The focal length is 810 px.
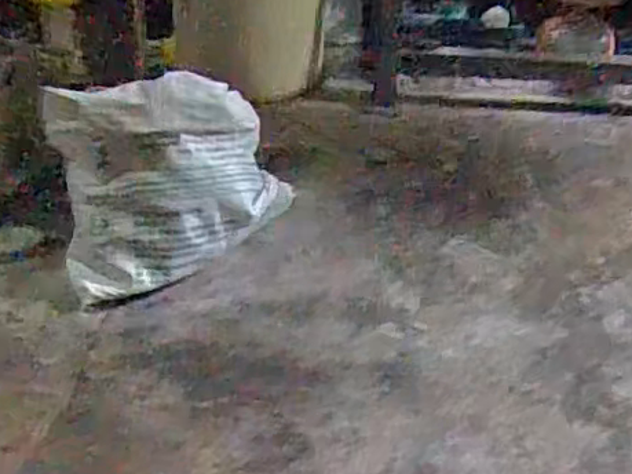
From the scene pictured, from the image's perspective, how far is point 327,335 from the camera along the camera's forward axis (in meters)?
1.131

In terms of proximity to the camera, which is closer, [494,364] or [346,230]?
[494,364]

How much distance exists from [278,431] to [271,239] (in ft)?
1.171

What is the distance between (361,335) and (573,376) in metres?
0.291

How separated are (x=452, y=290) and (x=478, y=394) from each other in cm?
23.2

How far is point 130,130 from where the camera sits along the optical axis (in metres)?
1.123

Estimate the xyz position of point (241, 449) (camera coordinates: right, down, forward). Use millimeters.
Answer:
(-88, 251, 956)

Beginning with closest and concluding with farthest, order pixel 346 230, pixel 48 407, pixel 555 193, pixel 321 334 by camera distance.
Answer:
pixel 48 407 → pixel 321 334 → pixel 346 230 → pixel 555 193

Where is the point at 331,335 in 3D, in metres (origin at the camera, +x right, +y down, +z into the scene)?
(0.021, 0.138, 1.132)

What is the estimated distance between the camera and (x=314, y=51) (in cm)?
190.2

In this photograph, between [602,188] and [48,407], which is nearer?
[48,407]

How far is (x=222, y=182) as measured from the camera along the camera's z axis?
1.186 m

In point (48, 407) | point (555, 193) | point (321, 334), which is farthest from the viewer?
point (555, 193)

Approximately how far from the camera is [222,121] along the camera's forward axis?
1.178m

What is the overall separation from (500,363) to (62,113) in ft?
2.262

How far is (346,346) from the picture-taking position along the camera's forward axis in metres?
1.116

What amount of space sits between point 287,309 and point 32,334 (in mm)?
352

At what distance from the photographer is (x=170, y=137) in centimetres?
113.7

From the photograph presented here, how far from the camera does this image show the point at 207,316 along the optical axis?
114.3 cm

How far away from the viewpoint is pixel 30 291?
3.819 feet

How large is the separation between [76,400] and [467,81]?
1.259 meters

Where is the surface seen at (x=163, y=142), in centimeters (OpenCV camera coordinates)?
(-21.5, -13.3, 113.6)
